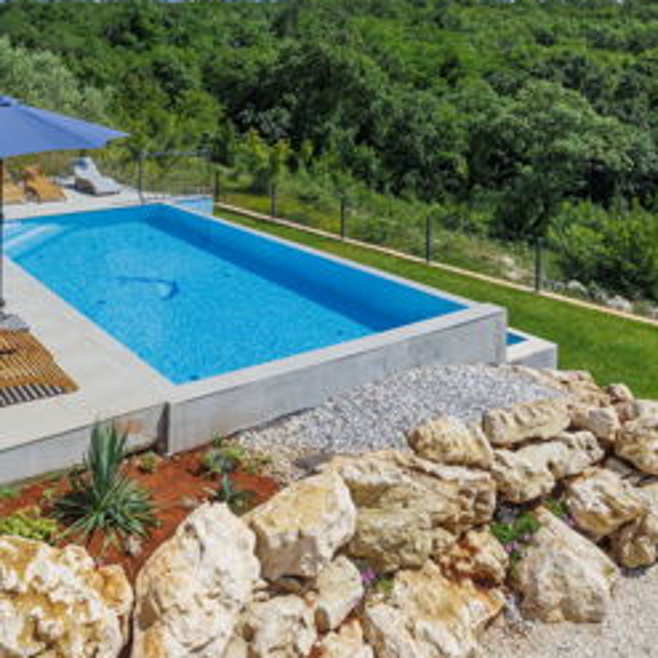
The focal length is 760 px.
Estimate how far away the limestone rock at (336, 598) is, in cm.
405.9
